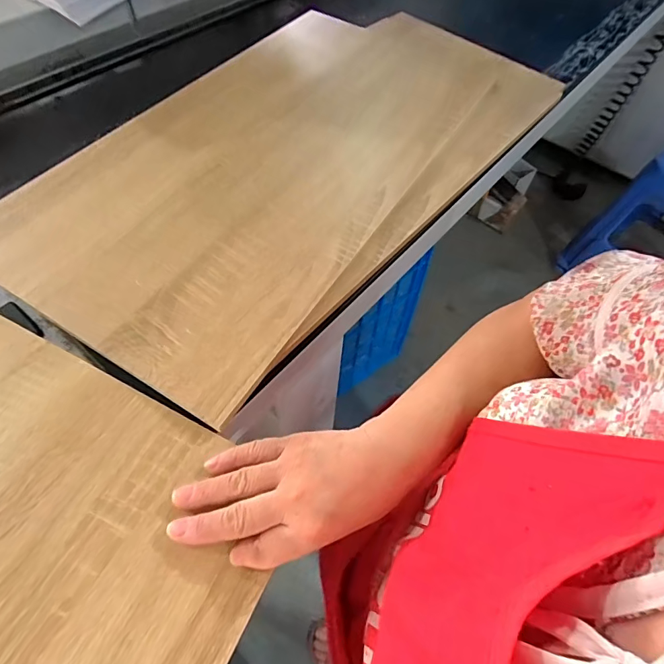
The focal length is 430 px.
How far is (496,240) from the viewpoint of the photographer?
1.87 meters

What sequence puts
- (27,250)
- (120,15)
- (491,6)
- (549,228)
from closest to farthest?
(27,250) → (120,15) → (491,6) → (549,228)

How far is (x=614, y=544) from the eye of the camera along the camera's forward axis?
0.518 ft

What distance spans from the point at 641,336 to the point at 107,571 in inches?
13.42

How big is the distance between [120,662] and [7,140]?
2.144ft

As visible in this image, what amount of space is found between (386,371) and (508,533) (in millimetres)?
1268

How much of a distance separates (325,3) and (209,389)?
1008 millimetres

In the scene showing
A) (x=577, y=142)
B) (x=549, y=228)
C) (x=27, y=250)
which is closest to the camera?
(x=27, y=250)

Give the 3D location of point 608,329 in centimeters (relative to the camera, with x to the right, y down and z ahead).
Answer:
(16.9, -0.2, 26.1)

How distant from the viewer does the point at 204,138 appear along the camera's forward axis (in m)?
0.53

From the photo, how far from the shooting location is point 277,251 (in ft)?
1.44

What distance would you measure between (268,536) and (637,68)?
7.331 feet

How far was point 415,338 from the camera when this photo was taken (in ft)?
5.08

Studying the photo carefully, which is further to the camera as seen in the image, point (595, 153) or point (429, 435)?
point (595, 153)

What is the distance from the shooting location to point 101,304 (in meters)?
0.40

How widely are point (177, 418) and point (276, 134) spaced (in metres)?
0.37

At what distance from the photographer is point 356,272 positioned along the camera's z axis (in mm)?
439

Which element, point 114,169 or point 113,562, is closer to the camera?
point 113,562

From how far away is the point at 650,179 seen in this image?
134.3 cm

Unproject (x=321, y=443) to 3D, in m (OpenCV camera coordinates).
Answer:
(-0.007, 0.080, 0.315)

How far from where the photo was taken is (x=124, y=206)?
18.16 inches

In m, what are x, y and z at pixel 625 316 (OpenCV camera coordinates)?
(0.173, -0.009, 0.251)

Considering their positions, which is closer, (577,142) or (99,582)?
(99,582)
